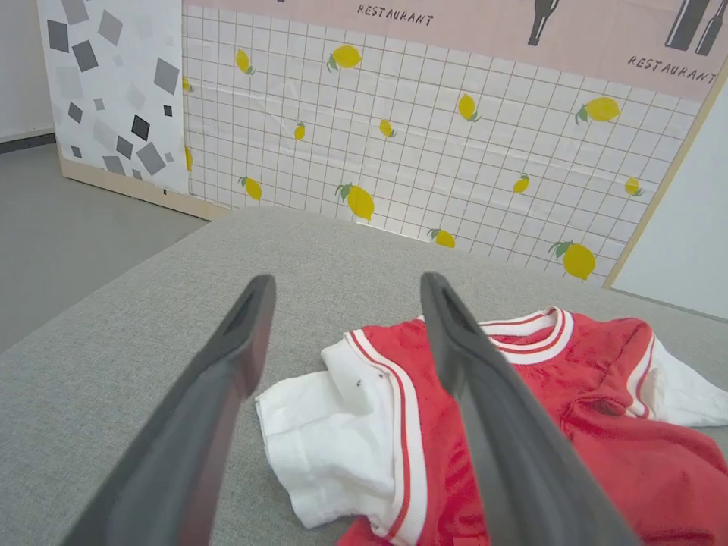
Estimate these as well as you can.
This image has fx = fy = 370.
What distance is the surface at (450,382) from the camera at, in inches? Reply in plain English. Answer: Measured from the camera, the surface at (450,382) is 3 in away.
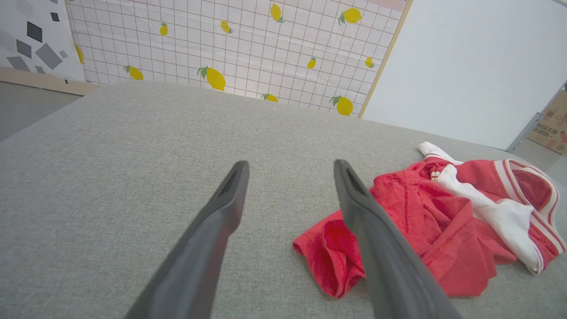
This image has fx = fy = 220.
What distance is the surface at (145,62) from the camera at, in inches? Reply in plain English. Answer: Measured from the camera, the surface at (145,62) is 34 in away.
